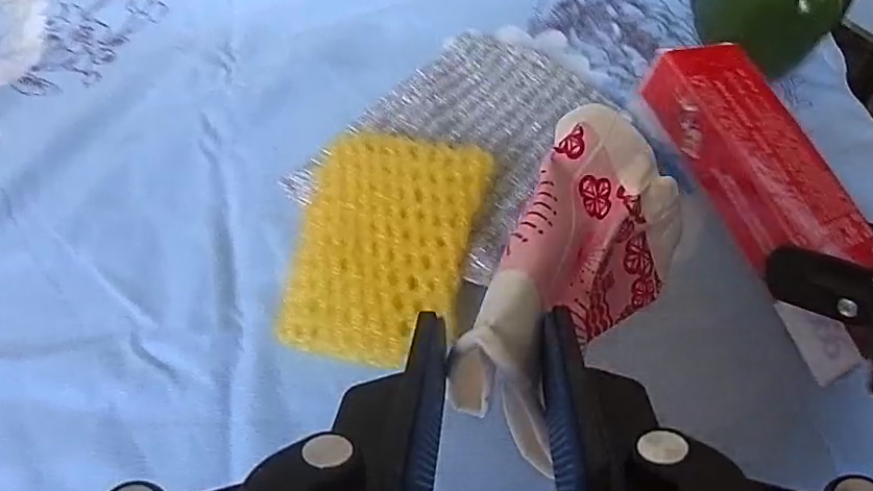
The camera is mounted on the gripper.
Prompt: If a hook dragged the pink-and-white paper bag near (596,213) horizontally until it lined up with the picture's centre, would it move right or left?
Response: left

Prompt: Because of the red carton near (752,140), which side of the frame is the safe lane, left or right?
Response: left

